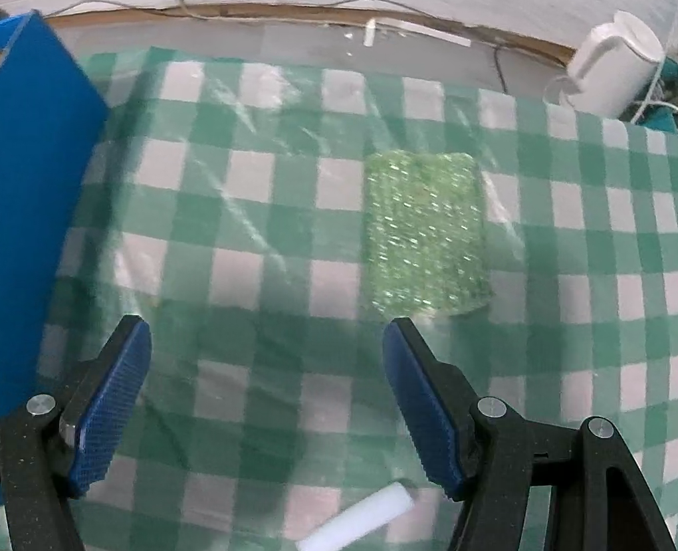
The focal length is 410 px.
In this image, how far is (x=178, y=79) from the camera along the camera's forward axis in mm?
256

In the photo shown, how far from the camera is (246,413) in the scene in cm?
22.6

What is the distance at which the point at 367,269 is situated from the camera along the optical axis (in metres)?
0.255

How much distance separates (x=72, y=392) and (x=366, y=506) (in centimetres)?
18.9

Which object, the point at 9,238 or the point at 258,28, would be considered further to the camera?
the point at 258,28

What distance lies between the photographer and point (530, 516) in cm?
21.9

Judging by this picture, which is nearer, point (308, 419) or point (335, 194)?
point (308, 419)

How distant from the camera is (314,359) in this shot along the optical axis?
0.239m

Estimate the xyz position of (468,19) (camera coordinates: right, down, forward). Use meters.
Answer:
(0.300, -0.518, 0.715)

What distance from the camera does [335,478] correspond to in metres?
0.222

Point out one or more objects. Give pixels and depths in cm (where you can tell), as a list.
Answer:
- green glittery sponge (426, 231): 25.1 cm
- white foam stick (355, 521): 20.3 cm
- white kettle (615, 62)
- green-and-white checked tablecloth (615, 255): 27.1 cm

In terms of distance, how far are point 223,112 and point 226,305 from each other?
133mm

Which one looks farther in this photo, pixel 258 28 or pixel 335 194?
pixel 258 28

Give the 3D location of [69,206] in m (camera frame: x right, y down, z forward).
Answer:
(-0.180, -0.043, 0.231)

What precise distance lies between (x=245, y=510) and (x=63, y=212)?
22.3cm

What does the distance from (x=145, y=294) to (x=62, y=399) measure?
0.167 m

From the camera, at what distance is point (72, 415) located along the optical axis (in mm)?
66

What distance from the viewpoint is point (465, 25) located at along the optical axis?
2.407 ft
